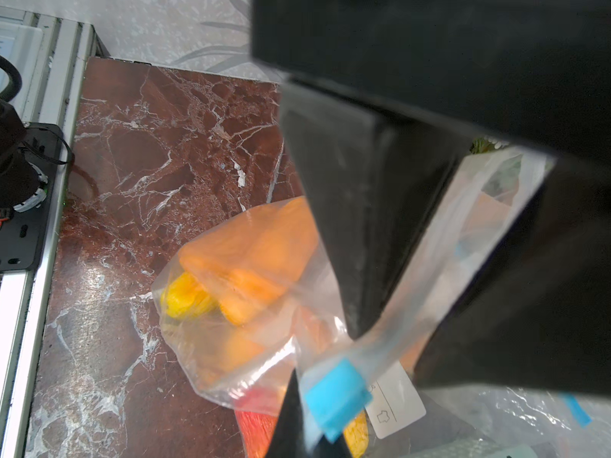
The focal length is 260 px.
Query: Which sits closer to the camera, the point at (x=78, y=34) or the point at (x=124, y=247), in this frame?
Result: point at (x=124, y=247)
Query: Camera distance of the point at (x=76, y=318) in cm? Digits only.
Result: 30.2
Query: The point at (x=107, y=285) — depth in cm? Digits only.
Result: 32.4
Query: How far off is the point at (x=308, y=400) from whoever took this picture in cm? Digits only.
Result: 7.5
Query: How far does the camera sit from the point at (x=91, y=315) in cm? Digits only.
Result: 30.8
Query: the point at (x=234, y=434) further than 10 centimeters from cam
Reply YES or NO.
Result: YES.
